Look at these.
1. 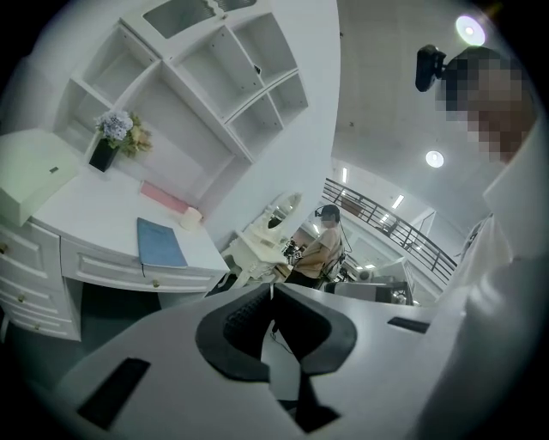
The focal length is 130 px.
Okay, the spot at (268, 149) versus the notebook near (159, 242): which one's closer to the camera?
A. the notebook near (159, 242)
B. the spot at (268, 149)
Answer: A
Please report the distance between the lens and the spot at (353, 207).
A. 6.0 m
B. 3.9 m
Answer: B
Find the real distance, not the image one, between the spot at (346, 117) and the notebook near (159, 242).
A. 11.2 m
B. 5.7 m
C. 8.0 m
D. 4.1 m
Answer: B
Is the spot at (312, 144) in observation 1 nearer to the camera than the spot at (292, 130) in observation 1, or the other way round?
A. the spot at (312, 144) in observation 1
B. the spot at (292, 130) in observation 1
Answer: B
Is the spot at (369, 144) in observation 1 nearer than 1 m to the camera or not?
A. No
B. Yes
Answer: A
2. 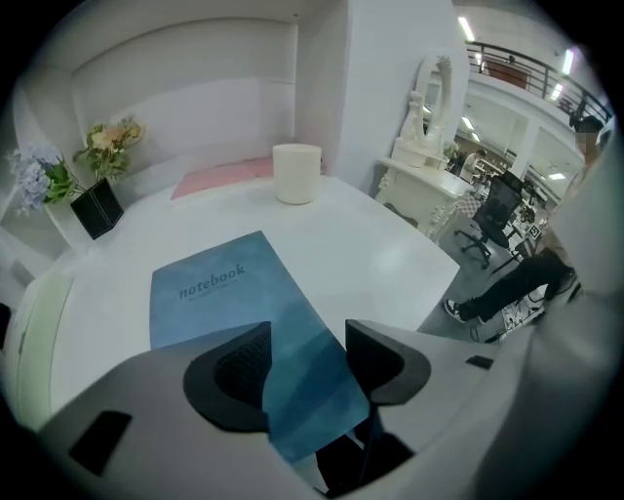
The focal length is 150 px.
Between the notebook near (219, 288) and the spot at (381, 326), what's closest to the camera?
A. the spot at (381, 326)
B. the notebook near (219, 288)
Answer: A
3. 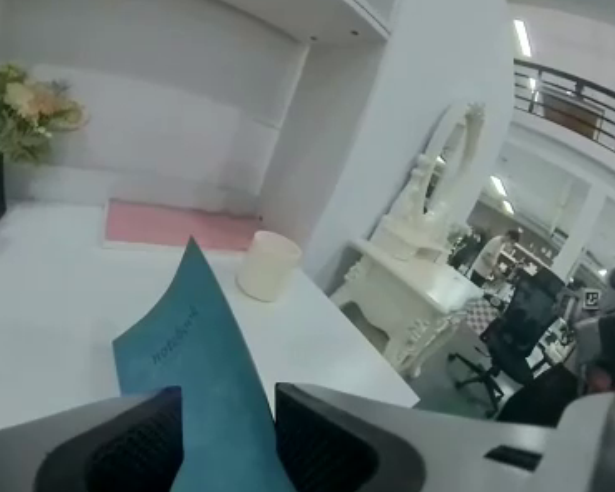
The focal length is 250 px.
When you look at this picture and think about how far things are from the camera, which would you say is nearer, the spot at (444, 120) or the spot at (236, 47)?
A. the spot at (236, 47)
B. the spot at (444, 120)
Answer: A
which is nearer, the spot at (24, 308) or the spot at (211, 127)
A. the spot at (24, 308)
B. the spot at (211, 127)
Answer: A
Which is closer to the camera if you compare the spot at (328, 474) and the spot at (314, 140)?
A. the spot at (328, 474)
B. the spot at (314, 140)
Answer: A
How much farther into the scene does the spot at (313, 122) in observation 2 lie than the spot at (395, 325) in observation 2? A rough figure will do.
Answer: 0.2 m
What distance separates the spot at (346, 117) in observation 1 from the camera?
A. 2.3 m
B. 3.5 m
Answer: B
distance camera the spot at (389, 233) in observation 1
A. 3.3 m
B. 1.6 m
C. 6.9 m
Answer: A
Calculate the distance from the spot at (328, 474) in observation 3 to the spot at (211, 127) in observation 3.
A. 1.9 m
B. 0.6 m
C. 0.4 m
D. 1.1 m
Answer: B
